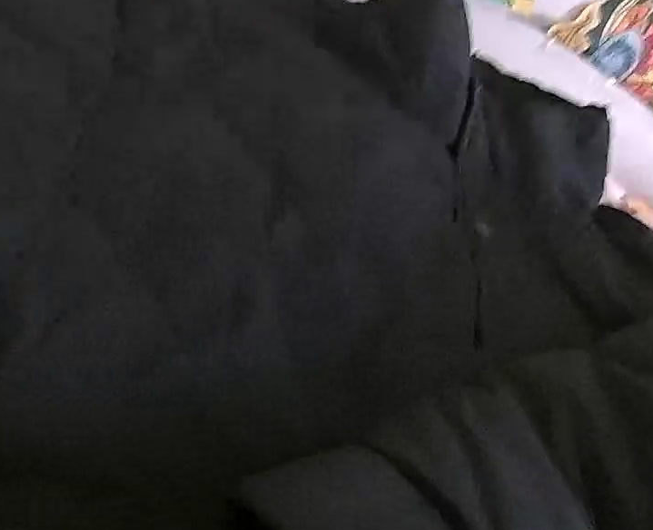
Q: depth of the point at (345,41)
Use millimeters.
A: 289 millimeters
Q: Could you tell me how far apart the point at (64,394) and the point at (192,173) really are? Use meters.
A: 0.091 meters
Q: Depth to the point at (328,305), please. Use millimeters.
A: 195 millimeters
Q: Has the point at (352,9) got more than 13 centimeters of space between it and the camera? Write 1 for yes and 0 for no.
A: 1
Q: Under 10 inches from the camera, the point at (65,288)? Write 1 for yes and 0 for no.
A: 1
